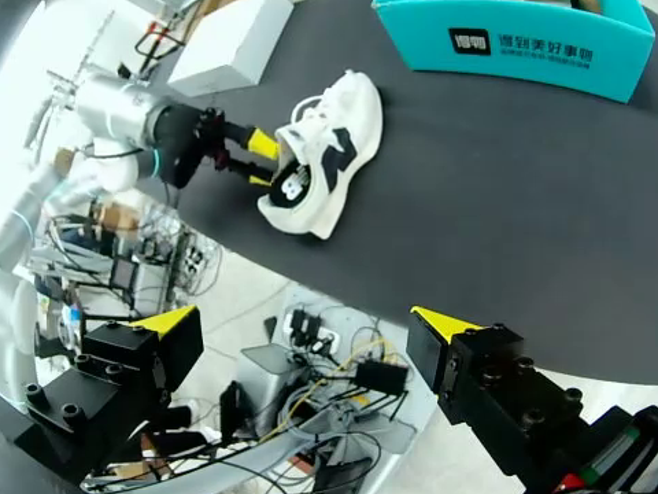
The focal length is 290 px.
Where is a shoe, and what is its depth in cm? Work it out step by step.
Position in the image: (329, 139)
Edge pixels: (279, 128), (356, 171)
Span in pixels = √((356 - 279)² + (171 - 128)²) = 88 px
Real span ≈ 13.6 cm
Depth = focal length × real span / span in pixels = 290 × 13.6 / 88 = 44.8 cm
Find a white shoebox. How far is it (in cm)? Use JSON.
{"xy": [226, 54], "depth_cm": 63.0}
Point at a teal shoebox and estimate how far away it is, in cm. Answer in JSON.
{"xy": [466, 37], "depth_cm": 30.3}
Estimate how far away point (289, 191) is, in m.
0.422
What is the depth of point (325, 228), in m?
0.455
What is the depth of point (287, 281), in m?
1.440
